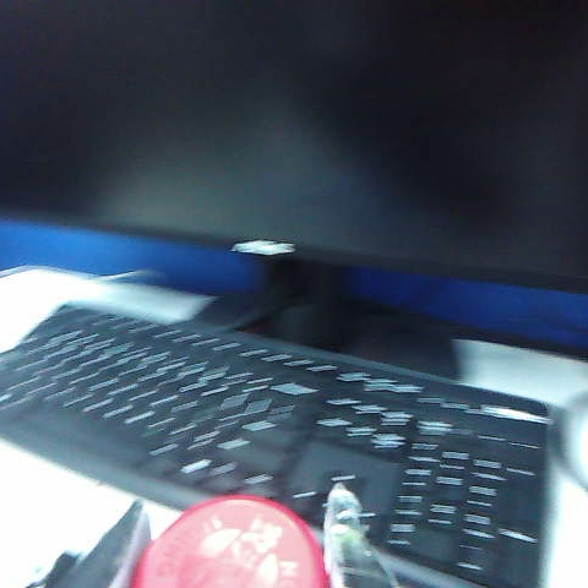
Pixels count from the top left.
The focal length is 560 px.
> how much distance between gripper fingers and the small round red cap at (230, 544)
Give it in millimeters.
9
